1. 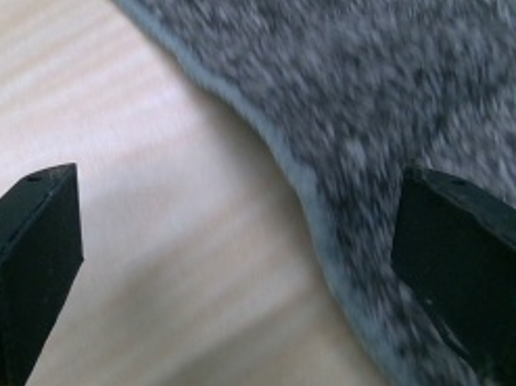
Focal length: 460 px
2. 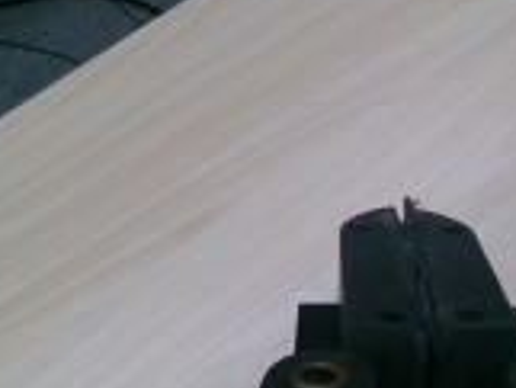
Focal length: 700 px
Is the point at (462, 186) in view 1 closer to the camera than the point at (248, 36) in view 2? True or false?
True.
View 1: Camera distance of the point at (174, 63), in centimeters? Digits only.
14.2
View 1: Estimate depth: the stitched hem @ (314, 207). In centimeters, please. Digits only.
12.8
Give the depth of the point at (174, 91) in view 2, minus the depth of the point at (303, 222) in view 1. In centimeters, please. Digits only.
20.4
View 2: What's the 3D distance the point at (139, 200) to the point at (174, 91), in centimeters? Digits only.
5.8
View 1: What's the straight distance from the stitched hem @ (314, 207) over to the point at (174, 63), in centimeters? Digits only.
6.4
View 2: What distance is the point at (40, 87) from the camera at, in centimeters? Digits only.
130.4
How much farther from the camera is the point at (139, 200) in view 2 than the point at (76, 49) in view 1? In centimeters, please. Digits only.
16.7
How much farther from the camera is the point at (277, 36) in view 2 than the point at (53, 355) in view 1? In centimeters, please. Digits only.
22.2
